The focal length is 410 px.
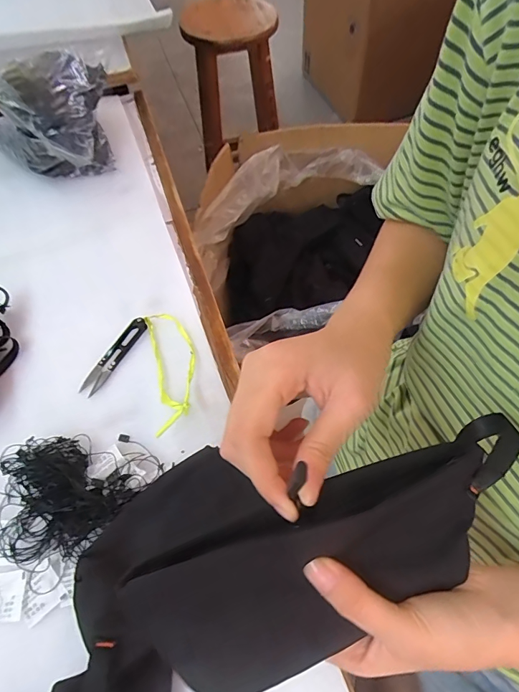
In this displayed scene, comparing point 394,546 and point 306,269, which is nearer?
point 394,546

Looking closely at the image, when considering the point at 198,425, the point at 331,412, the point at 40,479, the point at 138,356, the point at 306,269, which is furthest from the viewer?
the point at 306,269

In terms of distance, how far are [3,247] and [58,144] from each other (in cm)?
15.5

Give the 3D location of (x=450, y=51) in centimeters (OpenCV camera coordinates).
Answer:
(11.2, -16.9, 26.1)

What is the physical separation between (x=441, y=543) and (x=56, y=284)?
508 millimetres

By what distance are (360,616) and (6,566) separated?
0.316 meters

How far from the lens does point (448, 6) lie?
72.78 inches

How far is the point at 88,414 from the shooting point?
1.374 ft

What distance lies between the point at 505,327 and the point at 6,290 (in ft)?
1.730

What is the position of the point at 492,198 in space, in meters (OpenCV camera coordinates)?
(0.130, -0.080, 0.237)

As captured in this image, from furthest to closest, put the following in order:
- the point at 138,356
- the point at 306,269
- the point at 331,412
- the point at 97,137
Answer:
the point at 306,269 > the point at 97,137 > the point at 138,356 > the point at 331,412

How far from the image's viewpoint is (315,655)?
0.622 ft

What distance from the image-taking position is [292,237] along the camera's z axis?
1100mm

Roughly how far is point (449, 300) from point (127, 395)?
31.5 centimetres

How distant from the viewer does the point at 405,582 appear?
199 millimetres

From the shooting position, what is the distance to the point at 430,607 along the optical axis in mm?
188

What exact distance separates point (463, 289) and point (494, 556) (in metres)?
0.190

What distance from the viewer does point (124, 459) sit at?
372mm

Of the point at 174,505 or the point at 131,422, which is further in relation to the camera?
the point at 131,422

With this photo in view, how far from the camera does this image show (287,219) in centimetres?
111.8

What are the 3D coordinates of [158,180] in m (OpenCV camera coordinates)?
(-0.149, -0.238, 0.647)

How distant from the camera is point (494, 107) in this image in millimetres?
239

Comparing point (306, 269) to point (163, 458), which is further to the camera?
point (306, 269)
